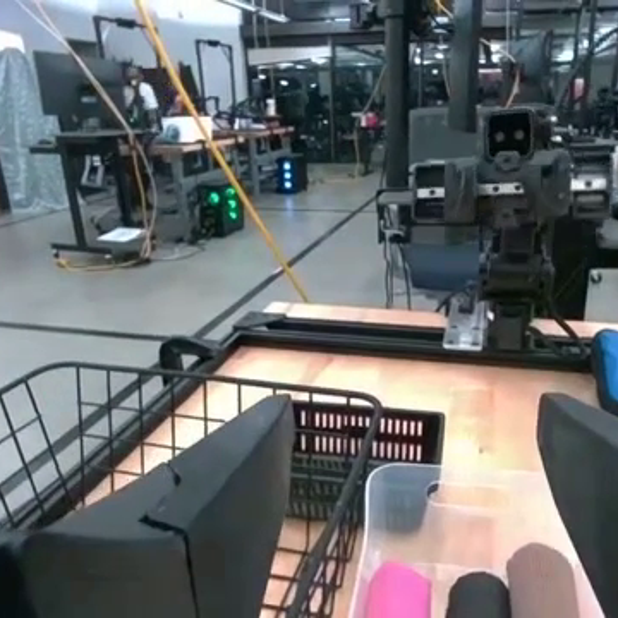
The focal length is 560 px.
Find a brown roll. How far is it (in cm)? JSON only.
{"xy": [539, 567], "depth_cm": 33.2}
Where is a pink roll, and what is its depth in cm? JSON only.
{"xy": [399, 593], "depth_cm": 32.3}
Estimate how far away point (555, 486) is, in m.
0.099
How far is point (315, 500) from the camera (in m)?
0.432
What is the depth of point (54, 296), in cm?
343.0
